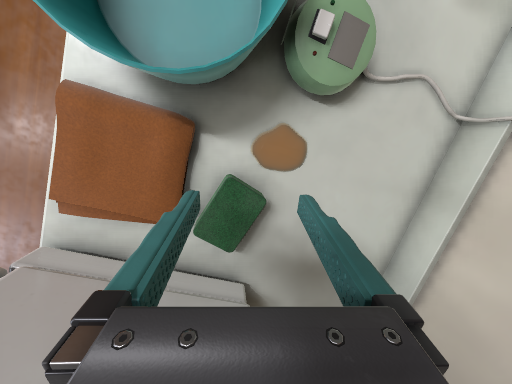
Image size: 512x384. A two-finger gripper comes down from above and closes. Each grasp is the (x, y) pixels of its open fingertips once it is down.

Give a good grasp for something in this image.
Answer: [[203, 195], [254, 224]]

